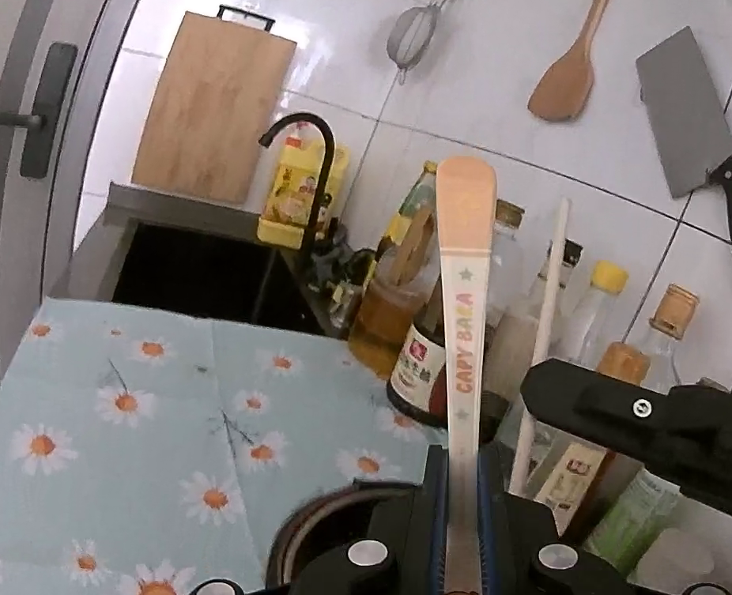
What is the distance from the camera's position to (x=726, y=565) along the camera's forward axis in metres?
0.265

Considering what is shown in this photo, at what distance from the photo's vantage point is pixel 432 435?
51.2 centimetres

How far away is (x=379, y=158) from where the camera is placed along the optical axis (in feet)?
3.287

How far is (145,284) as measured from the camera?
3.023 feet

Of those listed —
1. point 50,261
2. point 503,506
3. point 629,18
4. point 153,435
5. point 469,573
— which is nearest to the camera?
point 503,506

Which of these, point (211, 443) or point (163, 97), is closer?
point (211, 443)

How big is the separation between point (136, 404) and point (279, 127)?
1.823 ft

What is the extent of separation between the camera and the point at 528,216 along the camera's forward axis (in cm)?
56.6

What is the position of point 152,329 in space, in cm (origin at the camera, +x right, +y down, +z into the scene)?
(-25.1, 3.1, 53.0)

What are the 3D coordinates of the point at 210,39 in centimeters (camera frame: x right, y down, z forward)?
(-33.3, -51.2, 85.0)

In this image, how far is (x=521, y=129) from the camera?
60.5 cm

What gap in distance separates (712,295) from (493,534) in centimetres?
37.2

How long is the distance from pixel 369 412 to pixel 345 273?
363 mm

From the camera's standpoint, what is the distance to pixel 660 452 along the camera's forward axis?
10.8 centimetres

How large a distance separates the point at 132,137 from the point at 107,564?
878mm

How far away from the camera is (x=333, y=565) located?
7.4 centimetres

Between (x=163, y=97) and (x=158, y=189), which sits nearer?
(x=163, y=97)

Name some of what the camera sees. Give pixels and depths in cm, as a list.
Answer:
- dark utensil pot (314,523): 13.7 cm
- spoon (464,363): 11.9 cm
